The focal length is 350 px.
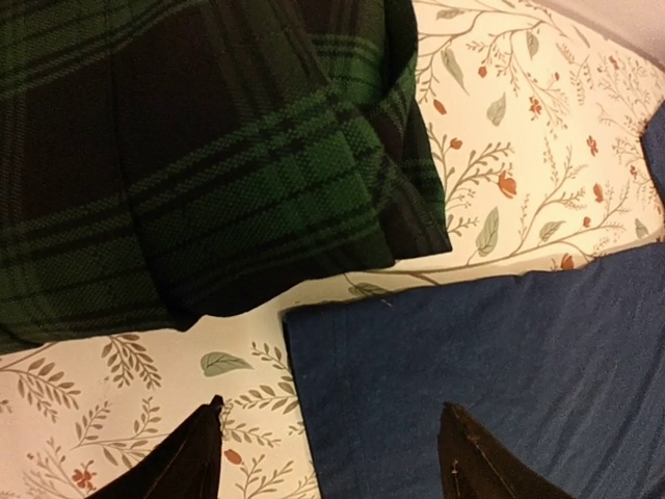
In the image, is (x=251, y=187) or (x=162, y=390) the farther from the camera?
(x=162, y=390)

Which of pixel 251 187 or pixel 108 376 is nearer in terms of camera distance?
pixel 251 187

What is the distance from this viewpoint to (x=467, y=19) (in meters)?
0.203

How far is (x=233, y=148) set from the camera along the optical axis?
0.078m

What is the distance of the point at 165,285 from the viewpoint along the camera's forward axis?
0.287 feet

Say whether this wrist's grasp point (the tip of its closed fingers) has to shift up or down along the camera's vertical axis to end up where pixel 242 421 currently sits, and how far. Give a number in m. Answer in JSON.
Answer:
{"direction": "down", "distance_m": 0.031}

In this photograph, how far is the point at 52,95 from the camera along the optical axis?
7.2cm

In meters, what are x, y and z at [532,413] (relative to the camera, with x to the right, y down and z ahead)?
(0.132, 0.109, 0.187)

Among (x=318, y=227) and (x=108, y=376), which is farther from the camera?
(x=108, y=376)

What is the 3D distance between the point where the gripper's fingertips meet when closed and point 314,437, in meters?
0.074

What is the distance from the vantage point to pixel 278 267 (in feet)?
0.315

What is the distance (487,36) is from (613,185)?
6.34 inches

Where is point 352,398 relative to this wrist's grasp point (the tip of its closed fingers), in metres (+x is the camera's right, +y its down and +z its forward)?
(0.011, 0.022, 0.066)

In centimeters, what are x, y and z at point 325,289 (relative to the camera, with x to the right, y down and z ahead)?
(-0.2, 2.1, 16.3)

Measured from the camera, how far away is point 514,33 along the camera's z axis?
0.215m

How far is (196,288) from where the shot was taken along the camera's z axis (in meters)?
0.092

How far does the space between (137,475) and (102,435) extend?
11.3cm

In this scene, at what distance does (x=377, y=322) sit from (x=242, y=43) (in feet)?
0.435

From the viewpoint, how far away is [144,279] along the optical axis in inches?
3.20

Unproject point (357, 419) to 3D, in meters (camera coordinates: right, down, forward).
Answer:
(0.014, 0.086, 0.160)

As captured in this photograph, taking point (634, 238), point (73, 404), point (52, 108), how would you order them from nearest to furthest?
point (52, 108) → point (73, 404) → point (634, 238)

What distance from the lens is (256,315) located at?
0.155m

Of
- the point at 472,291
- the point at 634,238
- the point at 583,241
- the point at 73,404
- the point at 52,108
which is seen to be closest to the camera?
the point at 52,108

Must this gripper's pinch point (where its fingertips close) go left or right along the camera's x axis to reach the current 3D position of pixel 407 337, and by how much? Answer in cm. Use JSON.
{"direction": "right", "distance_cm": 3.9}

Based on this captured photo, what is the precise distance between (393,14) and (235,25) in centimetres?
7.7

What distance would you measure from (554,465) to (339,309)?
0.212m

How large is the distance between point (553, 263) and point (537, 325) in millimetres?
43
